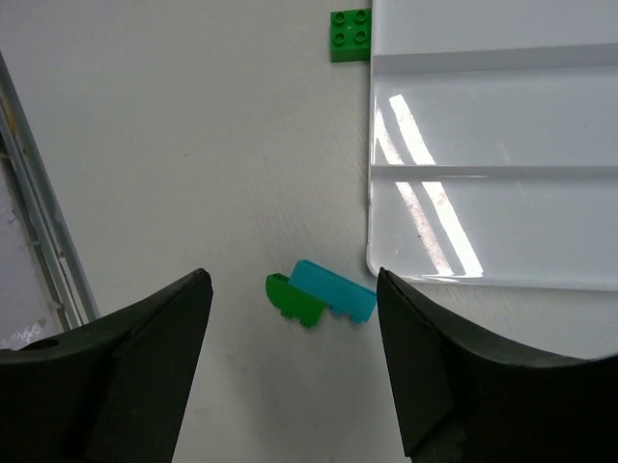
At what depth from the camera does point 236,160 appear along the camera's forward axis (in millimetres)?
320

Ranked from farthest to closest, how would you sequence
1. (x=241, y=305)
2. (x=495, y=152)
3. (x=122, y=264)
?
(x=122, y=264) → (x=241, y=305) → (x=495, y=152)

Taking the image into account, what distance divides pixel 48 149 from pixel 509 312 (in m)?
0.43

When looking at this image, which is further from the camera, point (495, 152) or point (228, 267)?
point (228, 267)

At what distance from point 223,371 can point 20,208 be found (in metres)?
0.25

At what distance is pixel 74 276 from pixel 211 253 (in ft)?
0.45

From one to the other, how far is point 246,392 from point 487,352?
0.27 metres

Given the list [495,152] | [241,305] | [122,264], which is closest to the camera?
[495,152]

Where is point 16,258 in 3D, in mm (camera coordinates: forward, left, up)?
(351, 275, -20)

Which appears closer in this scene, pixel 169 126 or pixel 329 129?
pixel 329 129

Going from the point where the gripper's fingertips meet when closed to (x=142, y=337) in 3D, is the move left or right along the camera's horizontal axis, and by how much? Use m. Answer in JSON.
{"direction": "left", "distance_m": 0.034}

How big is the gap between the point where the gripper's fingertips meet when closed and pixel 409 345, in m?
0.06

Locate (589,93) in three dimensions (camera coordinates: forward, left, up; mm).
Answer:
(271, -203, 105)

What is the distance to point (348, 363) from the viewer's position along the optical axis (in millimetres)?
296

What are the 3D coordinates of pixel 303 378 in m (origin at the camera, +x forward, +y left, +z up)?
(0.302, 0.005, -0.113)

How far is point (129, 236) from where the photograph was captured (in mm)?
335

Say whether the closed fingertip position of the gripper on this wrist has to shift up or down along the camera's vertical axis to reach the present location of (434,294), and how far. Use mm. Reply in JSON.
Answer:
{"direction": "down", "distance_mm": 27}

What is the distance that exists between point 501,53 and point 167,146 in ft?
0.92

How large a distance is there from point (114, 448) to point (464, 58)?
31.8 cm

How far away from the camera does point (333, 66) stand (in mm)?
308

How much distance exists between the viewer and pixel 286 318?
1.005 ft

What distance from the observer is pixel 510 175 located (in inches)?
10.97

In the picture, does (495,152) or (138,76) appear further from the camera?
(138,76)

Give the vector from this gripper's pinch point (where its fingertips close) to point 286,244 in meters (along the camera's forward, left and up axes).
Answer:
(0.160, 0.012, 0.011)

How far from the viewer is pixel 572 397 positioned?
1.76 inches

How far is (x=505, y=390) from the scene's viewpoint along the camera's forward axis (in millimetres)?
53

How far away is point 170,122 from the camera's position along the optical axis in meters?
0.33
